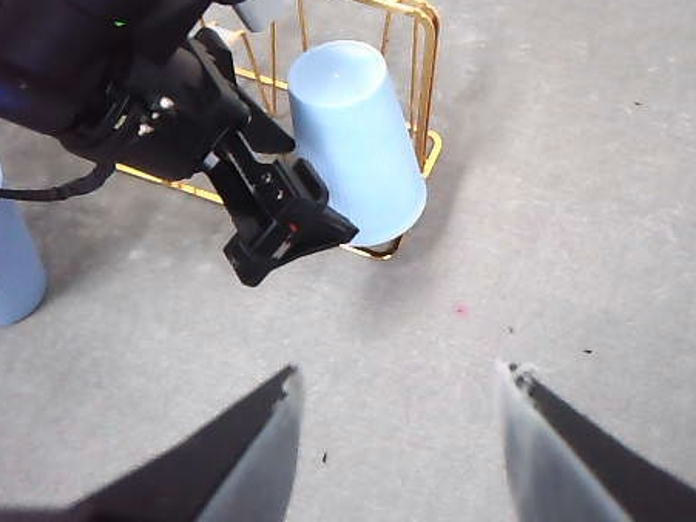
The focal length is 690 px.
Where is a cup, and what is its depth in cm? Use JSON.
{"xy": [351, 133], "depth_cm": 37.5}
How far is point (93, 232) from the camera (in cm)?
48.0
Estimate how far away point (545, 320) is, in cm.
47.2
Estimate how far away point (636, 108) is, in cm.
58.6
